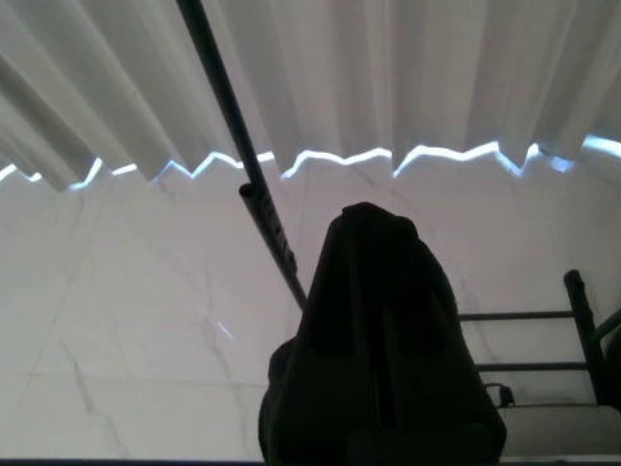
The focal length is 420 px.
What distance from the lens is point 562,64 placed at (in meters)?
1.100

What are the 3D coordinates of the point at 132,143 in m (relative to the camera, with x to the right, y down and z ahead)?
(-0.636, -0.323, 1.530)

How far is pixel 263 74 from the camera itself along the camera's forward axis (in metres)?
1.242

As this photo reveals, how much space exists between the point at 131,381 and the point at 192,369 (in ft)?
0.608

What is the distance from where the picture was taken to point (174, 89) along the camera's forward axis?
4.448 feet

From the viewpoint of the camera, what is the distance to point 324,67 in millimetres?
1209

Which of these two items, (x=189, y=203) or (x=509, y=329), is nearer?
(x=509, y=329)

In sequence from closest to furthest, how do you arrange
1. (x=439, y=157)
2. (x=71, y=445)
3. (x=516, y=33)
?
(x=516, y=33) < (x=71, y=445) < (x=439, y=157)

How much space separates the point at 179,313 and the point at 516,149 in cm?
122.1

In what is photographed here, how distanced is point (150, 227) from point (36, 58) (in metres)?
0.608

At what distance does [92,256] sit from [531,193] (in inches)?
59.75

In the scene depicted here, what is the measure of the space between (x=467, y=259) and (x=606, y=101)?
61.3 cm

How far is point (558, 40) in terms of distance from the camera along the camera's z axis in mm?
1042

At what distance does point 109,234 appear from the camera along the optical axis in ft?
5.061

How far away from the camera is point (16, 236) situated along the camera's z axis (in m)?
1.610

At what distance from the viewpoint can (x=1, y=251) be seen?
158.3 cm

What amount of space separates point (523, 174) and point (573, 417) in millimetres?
847

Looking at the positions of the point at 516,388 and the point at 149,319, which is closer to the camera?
the point at 516,388

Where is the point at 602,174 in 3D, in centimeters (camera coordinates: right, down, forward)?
(96.6, -19.5, 135.0)

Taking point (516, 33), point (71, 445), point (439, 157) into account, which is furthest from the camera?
point (439, 157)

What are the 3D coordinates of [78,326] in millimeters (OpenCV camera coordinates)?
(-748, 303, 1378)

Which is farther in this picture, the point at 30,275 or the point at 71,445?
the point at 30,275

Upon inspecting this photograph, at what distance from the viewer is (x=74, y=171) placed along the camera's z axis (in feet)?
5.388
